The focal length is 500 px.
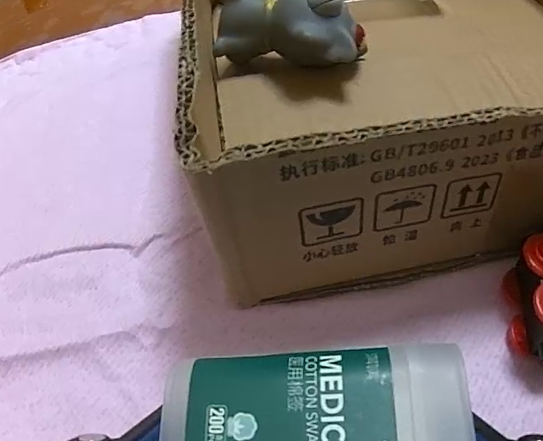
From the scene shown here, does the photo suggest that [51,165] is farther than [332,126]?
Yes

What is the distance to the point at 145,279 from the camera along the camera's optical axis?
0.661ft

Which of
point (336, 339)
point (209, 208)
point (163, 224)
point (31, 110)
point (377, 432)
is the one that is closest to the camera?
point (377, 432)

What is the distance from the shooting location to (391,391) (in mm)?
113

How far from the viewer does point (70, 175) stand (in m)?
0.249

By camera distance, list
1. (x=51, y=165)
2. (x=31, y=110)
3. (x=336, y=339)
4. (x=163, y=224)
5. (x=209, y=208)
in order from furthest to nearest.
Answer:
(x=31, y=110), (x=51, y=165), (x=163, y=224), (x=336, y=339), (x=209, y=208)

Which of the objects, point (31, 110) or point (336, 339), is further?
point (31, 110)

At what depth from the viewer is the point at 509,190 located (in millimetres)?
157

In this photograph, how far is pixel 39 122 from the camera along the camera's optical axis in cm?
28.6

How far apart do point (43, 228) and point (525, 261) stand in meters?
0.213

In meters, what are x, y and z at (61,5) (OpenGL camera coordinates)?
(-0.202, 0.211, -0.417)

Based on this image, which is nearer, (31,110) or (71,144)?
(71,144)

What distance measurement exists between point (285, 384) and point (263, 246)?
53 mm

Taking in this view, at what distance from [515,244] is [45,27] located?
0.404 metres

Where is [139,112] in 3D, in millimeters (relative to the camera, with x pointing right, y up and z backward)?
(-76, 63, -276)

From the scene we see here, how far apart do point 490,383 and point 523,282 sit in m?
0.039

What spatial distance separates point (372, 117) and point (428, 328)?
104 millimetres

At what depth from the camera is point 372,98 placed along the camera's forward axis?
238 millimetres

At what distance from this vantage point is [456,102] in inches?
9.14

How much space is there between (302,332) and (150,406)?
2.44 inches

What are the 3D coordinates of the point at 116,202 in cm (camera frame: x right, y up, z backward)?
(-7.4, 1.0, -23.1)

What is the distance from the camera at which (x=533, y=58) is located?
0.257 meters

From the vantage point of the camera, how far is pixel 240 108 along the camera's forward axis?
0.238 meters
